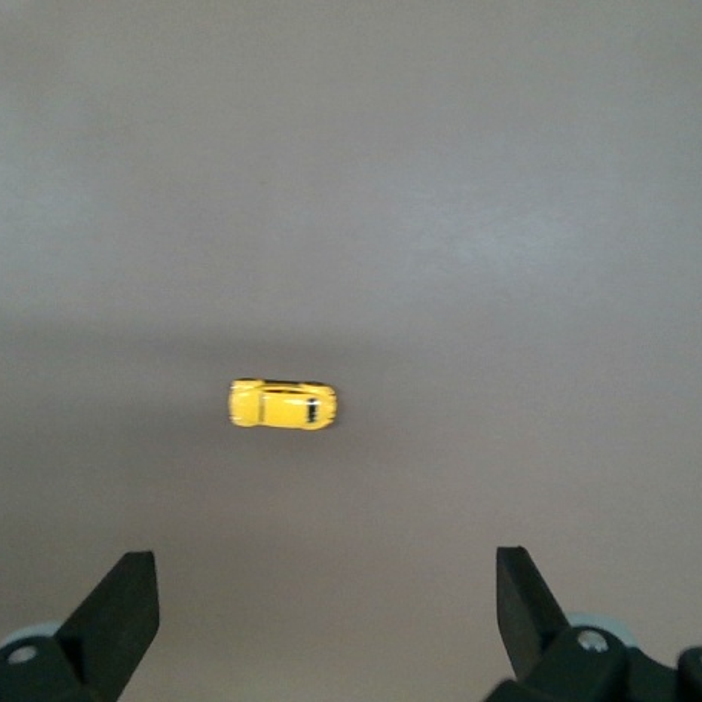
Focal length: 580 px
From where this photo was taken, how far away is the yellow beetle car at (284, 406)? around 56.8 centimeters
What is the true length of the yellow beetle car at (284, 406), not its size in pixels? around 10.9 centimeters
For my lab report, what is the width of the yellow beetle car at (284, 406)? around 4.4 centimeters
